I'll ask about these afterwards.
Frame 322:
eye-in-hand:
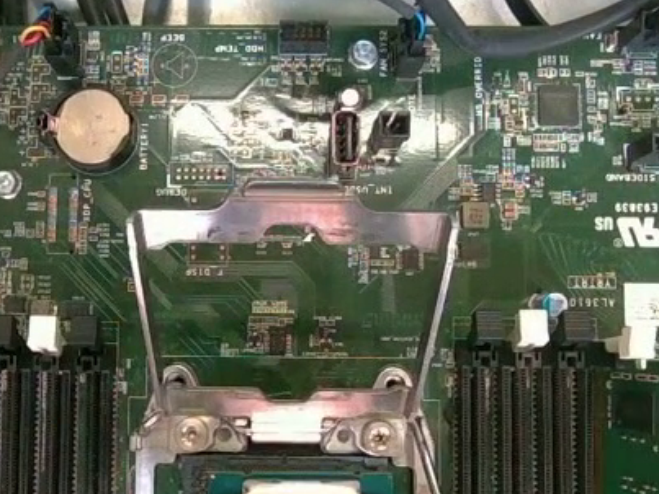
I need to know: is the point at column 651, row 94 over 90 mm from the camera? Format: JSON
{"result": true}
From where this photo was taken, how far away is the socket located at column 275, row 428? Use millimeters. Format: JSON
{"result_mm": 156}
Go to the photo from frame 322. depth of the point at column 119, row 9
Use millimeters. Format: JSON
{"result_mm": 187}
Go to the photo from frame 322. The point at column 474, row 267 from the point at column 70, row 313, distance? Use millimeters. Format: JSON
{"result_mm": 105}
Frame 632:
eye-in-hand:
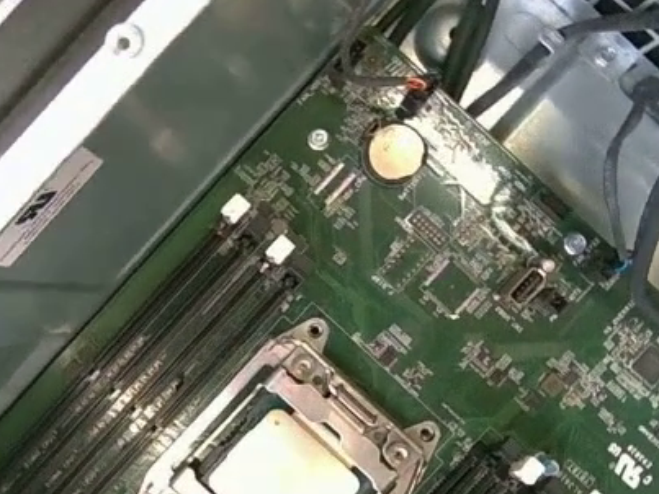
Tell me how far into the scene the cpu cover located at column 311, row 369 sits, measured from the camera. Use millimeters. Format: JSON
{"result_mm": 227}
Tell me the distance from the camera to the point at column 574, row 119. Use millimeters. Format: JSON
{"result_mm": 264}
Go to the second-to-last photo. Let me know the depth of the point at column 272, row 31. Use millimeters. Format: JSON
{"result_mm": 178}
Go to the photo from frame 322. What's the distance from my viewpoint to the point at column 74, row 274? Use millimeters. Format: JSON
{"result_mm": 164}
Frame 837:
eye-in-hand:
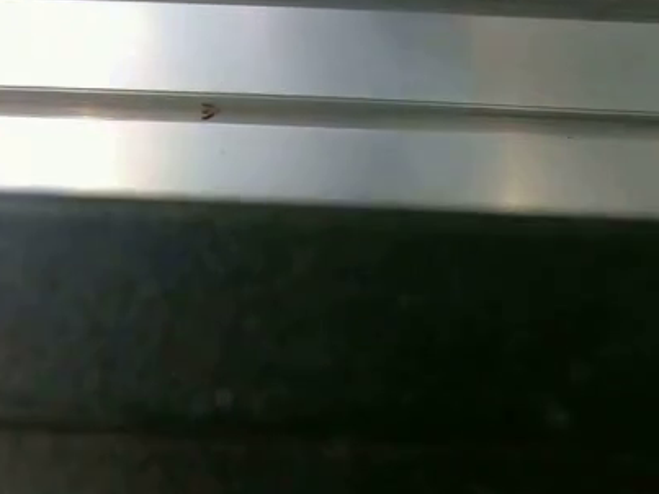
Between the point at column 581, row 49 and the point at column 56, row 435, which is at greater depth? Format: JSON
{"result": "point at column 581, row 49"}
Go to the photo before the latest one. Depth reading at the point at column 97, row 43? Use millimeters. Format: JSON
{"result_mm": 88}
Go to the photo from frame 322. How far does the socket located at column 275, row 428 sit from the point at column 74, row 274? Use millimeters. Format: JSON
{"result_mm": 66}
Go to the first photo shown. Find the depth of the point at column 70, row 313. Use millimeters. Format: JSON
{"result_mm": 162}
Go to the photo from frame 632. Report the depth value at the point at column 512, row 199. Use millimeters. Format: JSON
{"result_mm": 246}
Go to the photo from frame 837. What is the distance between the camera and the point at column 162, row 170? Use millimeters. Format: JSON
{"result_mm": 200}
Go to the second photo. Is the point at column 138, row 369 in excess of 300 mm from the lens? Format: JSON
{"result": false}
